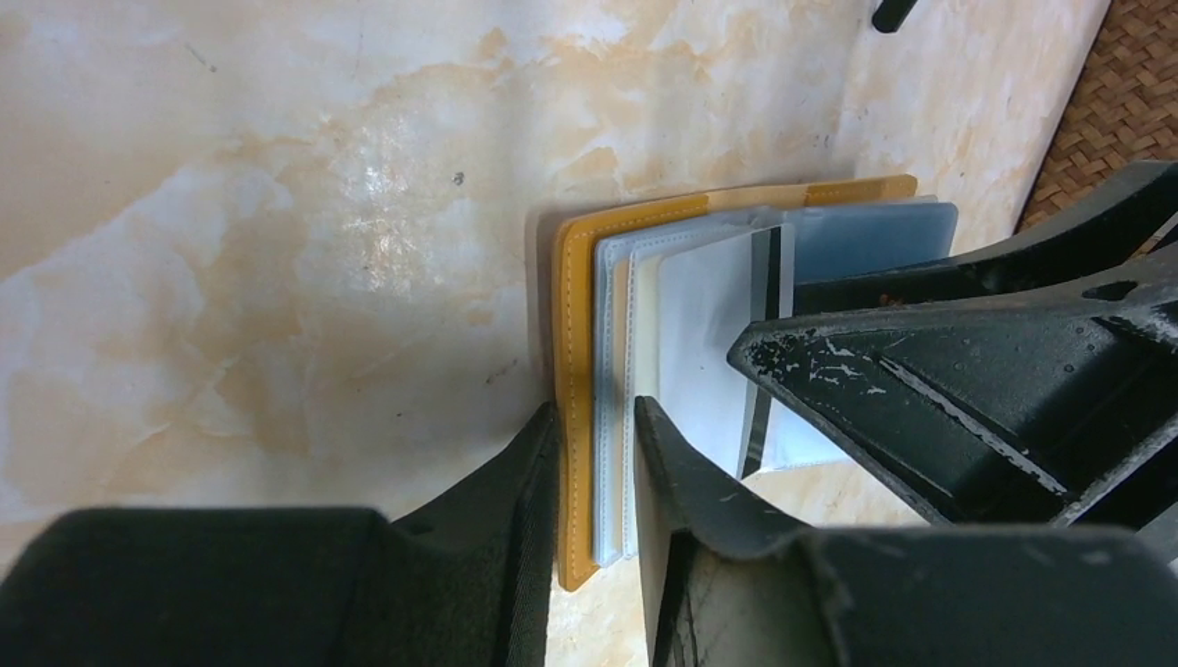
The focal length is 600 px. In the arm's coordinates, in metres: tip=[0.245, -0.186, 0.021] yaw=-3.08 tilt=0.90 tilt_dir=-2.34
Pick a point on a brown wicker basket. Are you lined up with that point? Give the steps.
Brown wicker basket: at (1118, 125)
Where the gripper would land, going straight down: (598, 411)
Gap right in the picture ≈ 0.422 m
Gap up in the picture ≈ 0.076 m
Picture right, in the arm's axes = (cos(yaw), sin(yaw)) = (cos(-3.08), sin(-3.08)) = (-0.998, -0.062)
Picture up, in the arm's axes = (-sin(yaw), cos(yaw)) = (0.062, -0.998)
Move = gap right * picture right + gap up * picture up = 0.422 * (-0.998, -0.062) + 0.076 * (0.062, -0.998) = (-0.416, -0.102) m
Target = tip + move = (0.245, -0.186) + (-0.416, -0.102) = (-0.171, -0.288) m
Length of the move = sqrt((-0.416)^2 + (-0.102)^2) = 0.428 m
Lined up (within 0.02 m)? 0.428 >= 0.02, so no
